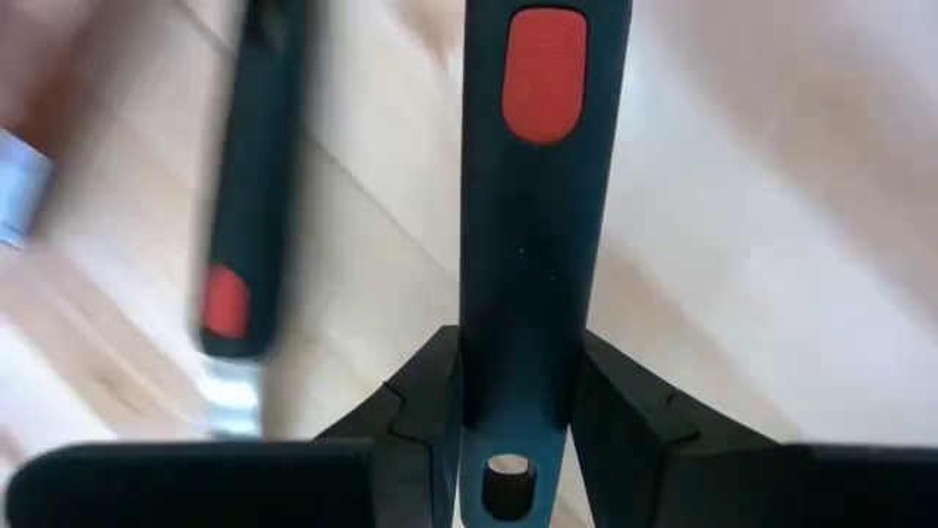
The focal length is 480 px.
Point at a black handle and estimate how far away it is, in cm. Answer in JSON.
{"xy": [545, 52], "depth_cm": 7.1}
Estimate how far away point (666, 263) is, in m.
0.14
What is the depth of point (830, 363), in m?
0.14
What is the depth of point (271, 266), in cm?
13.9
